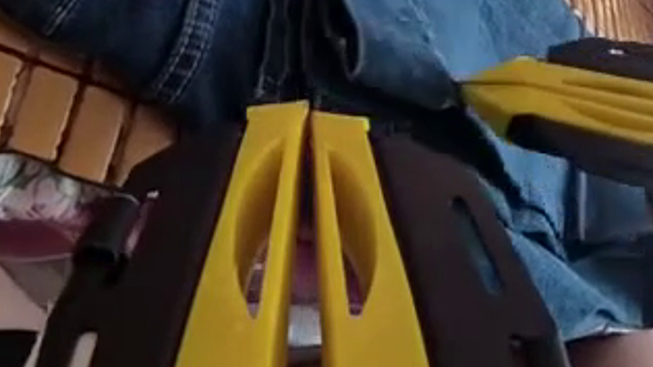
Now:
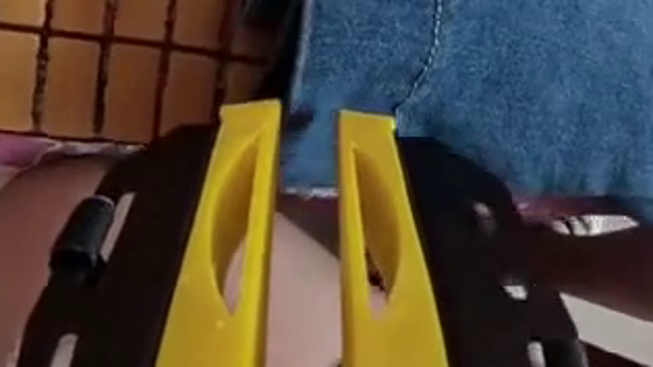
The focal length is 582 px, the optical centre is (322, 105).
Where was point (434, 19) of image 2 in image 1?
moved
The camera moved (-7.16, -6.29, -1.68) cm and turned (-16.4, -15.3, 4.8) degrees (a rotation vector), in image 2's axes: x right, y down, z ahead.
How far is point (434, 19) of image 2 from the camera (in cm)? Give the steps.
In image 1: it moved, so can't triangulate
Depth by eye: about 21.9 cm
